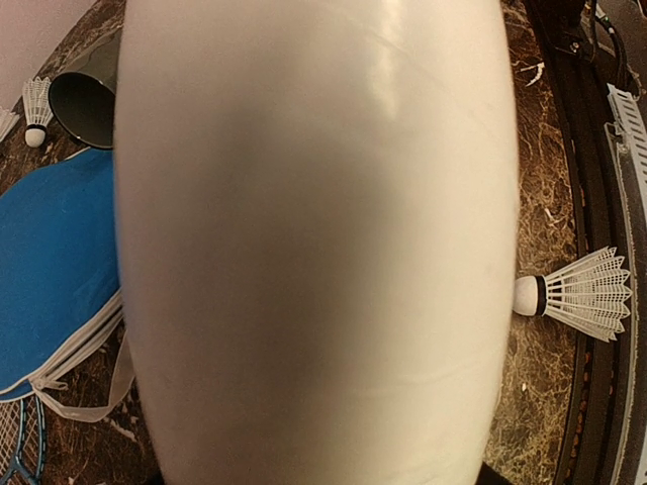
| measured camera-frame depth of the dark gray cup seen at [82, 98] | 25.0 cm. |
